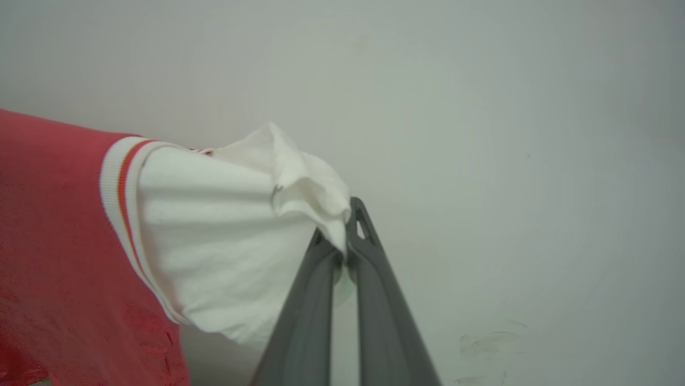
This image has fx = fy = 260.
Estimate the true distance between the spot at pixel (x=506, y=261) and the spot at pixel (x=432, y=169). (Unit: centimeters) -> 15.4
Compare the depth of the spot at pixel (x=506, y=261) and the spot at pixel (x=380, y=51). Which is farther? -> spot at pixel (x=506, y=261)
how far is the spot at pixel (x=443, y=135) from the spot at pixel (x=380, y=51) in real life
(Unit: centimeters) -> 11.7
